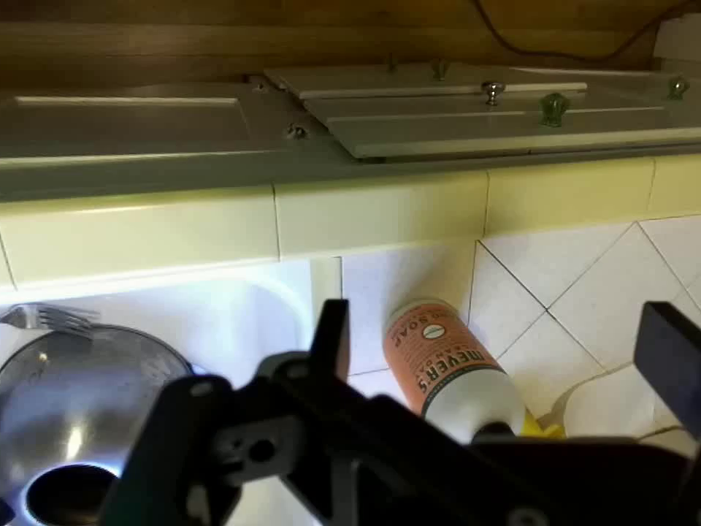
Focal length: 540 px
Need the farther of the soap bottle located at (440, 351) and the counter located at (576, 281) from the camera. counter
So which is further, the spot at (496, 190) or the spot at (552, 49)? spot at (552, 49)
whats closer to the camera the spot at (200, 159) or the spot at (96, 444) spot at (200, 159)
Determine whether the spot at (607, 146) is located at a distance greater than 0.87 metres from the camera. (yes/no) no
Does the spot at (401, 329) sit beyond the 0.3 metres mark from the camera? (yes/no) yes
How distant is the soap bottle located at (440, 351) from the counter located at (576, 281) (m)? 0.179
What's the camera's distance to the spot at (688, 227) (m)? 0.462
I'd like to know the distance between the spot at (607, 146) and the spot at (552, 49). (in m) 0.732
